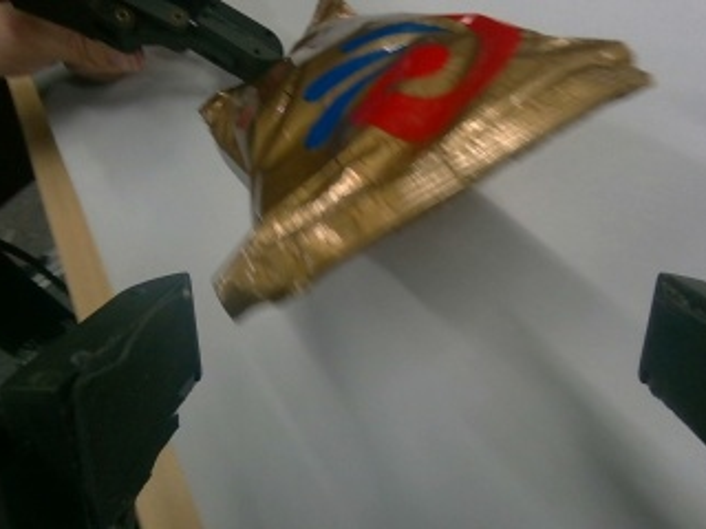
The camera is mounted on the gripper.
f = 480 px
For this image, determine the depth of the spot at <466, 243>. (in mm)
The depth is 169 mm.
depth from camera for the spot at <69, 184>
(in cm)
26.5 cm from the camera.
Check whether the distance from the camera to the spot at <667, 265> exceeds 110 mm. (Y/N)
Y
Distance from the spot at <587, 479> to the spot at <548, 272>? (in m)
roughly 0.062 m
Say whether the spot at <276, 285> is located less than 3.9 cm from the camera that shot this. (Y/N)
N
